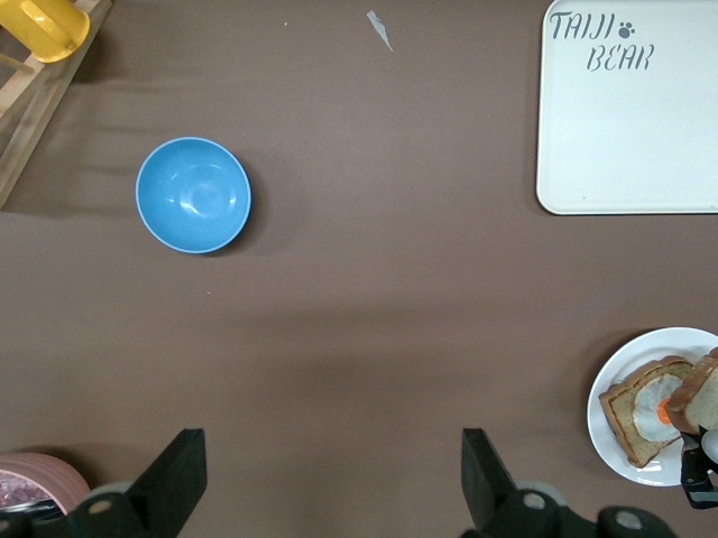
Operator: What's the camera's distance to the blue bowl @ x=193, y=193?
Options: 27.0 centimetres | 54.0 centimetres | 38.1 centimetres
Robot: 54.0 centimetres
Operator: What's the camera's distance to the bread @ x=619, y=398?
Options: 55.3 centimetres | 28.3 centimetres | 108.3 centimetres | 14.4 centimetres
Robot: 55.3 centimetres
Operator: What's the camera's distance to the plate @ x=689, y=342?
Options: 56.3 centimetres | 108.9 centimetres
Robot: 56.3 centimetres
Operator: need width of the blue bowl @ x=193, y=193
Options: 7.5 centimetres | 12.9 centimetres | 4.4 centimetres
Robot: 12.9 centimetres
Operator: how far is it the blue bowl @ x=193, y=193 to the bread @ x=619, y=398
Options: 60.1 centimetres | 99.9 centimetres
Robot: 60.1 centimetres
